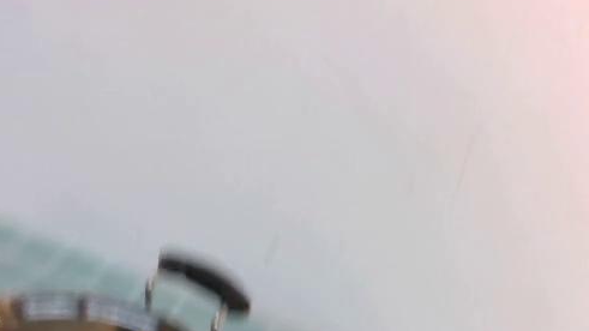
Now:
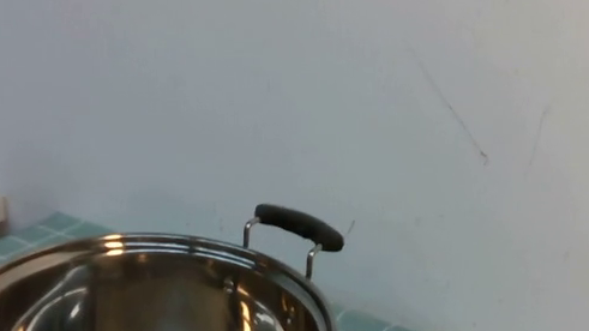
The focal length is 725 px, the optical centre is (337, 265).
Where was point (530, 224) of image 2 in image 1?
[454, 269]
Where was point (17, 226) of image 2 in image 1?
out of view
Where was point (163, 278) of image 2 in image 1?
out of view
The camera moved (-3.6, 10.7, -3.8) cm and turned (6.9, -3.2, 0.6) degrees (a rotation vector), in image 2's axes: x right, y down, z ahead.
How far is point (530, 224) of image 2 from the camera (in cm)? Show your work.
In image 1: (454, 269)
Lens distortion: small
With the camera's turn undone = (454, 269) rotated by (-6.9, 3.2, -0.6) degrees = (498, 356)
Disparity in y = 356 - 224 = 132 px
Pixels from centre = 356 - 265 = 91 px
Depth = (focal length · move down - pixels from centre · move ahead) / disparity = (725 · 10.7 - 91 · (-3.8)) / 132 = (7757.5 - (-345.8)) / 132 = 8103.3 / 132 = 61.4 cm
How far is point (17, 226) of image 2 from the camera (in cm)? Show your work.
In image 1: out of view, so can't triangulate
Estimated depth ≈ 77.4 cm
